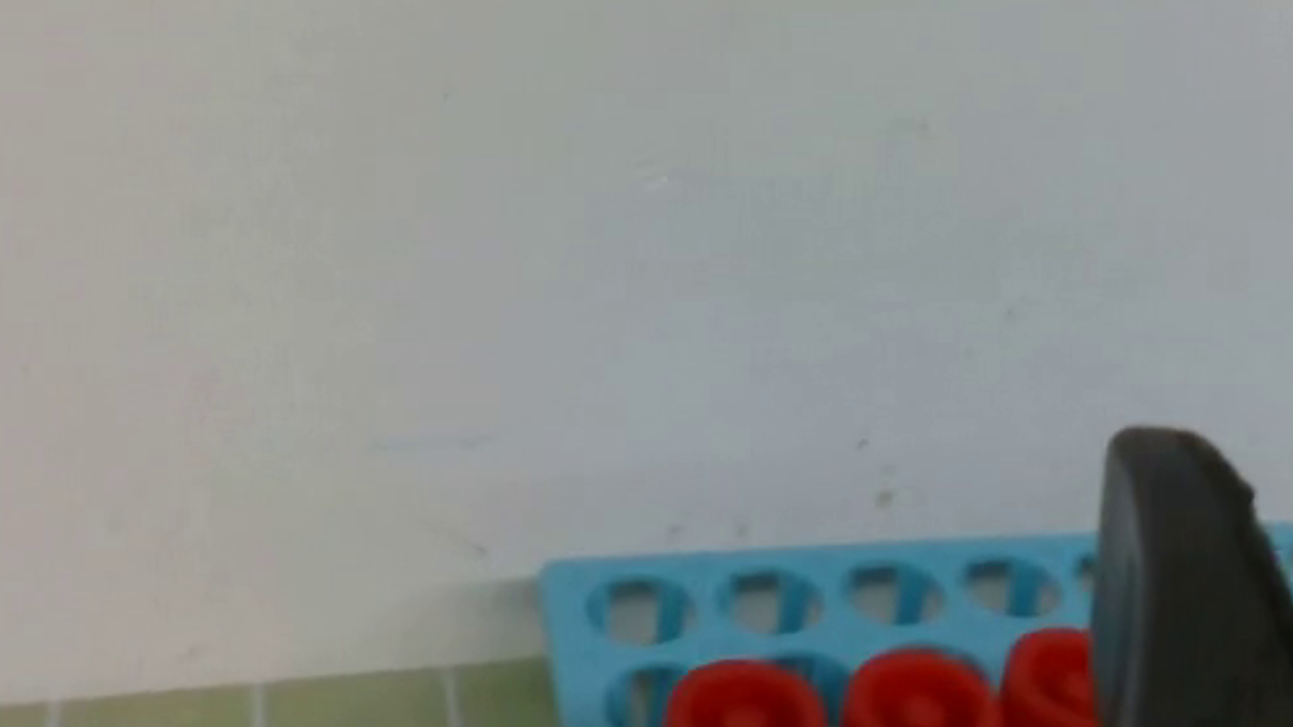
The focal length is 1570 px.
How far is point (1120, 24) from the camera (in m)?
0.412
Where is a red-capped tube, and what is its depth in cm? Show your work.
Pixel: (915, 704)
Opposite edges: (845, 703), (998, 703)
Size in the image = 998 - 845 = 153 px
Physical size ≈ 2.8 cm
Depth = focal length · physical size / size in the image = 1570 · 2.8 / 153 = 28.7 cm
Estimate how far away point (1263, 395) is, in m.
0.478
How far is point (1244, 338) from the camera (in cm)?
46.7
